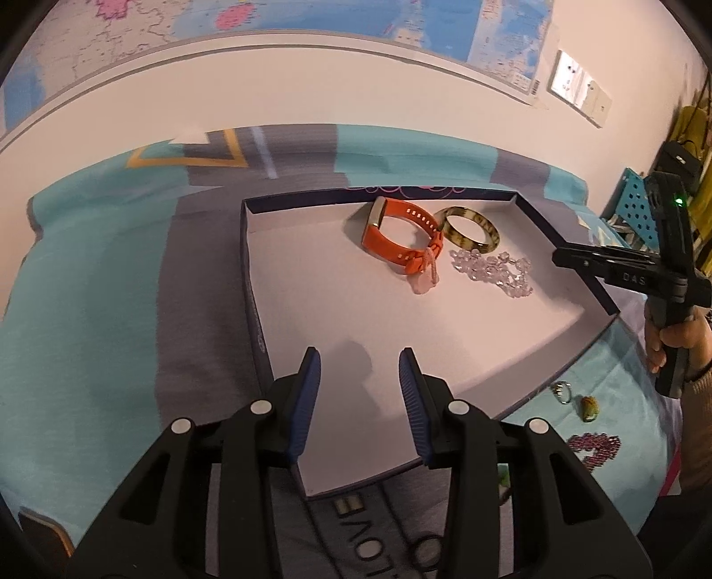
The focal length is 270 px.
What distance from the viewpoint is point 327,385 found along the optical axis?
0.442 ft

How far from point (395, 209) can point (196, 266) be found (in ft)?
0.53

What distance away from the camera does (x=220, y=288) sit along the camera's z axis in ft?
0.52

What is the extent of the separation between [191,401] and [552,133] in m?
0.61

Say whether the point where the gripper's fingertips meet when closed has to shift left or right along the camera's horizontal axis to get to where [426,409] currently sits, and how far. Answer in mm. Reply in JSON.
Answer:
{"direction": "right", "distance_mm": 21}

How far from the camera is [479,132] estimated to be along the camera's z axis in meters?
0.33

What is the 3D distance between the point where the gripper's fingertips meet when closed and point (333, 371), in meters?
0.02

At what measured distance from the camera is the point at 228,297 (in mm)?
156

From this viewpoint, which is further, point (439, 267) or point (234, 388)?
point (439, 267)

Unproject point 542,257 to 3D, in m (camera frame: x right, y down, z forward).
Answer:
(0.192, -0.032, 0.237)

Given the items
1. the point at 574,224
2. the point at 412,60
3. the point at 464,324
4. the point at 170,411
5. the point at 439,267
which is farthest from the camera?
the point at 574,224

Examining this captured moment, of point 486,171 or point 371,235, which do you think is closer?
point 371,235

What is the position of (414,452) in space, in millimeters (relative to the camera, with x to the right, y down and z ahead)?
(28, 82, 117)

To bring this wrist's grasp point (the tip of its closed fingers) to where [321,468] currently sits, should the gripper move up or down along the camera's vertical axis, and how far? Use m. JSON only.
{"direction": "down", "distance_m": 0.049}

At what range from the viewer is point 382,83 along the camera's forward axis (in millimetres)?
248

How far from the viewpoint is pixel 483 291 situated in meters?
0.19

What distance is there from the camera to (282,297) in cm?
16.3

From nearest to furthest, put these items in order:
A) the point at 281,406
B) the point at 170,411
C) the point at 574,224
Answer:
the point at 281,406 < the point at 170,411 < the point at 574,224

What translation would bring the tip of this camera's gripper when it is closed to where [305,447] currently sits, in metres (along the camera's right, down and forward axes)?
(-0.024, 0.041, -0.019)

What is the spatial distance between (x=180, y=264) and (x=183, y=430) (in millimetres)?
141

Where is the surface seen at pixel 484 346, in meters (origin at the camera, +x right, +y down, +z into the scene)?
(0.083, 0.039, 0.164)

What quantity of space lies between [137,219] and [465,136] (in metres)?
0.42

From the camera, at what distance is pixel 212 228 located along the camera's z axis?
7.49 inches

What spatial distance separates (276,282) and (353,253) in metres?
0.06

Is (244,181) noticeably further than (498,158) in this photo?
No

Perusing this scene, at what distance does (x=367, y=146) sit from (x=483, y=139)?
0.645 ft

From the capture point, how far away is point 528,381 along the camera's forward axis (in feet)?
0.49
